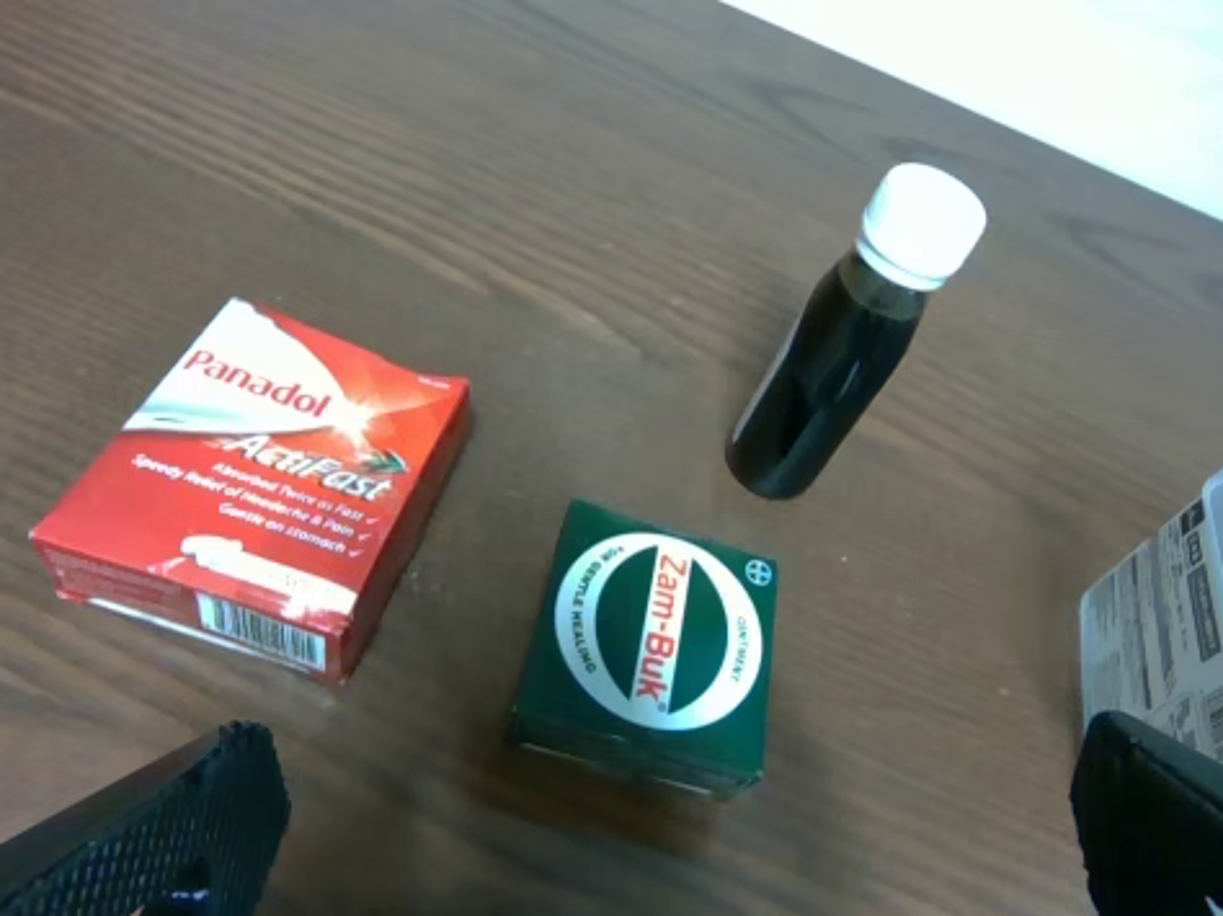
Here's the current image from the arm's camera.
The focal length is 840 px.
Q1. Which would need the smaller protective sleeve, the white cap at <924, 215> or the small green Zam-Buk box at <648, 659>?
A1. the white cap

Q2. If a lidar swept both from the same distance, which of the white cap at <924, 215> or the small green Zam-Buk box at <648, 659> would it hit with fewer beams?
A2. the white cap

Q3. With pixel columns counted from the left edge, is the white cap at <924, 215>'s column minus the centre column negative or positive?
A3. positive

